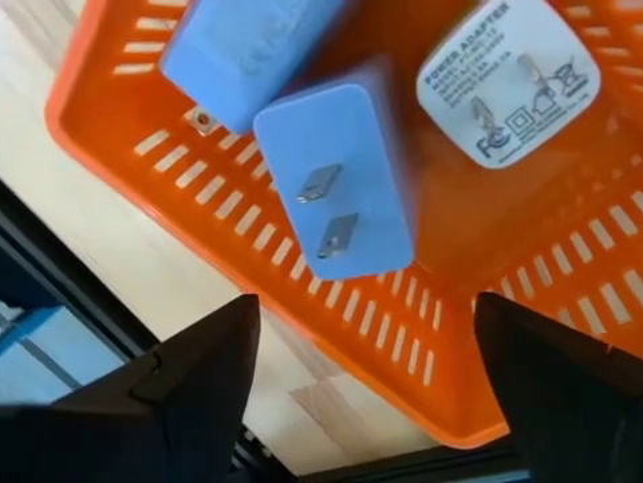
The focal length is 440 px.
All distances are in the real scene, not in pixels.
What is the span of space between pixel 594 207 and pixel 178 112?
0.453ft

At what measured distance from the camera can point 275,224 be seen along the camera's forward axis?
5.48 inches

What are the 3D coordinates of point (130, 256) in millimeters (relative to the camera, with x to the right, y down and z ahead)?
(-90, 7, 207)

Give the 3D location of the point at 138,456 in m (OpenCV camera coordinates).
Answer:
(-0.022, 0.026, 0.054)

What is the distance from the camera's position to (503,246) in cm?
16.0

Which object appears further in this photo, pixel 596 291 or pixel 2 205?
pixel 2 205

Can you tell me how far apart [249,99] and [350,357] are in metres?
0.077

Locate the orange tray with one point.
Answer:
[548, 255]

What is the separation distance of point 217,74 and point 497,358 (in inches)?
3.57

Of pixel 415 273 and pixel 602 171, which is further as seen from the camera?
pixel 415 273

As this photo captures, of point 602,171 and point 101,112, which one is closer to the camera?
point 101,112

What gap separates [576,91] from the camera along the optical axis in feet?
0.357

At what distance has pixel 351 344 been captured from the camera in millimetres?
132

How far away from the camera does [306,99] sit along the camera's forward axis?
10.4 cm

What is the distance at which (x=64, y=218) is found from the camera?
0.204 meters

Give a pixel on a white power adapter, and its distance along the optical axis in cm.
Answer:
[509,81], 11.0 cm

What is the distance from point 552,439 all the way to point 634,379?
0.020 m

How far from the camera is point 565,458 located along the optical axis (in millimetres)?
72

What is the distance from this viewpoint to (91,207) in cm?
19.6
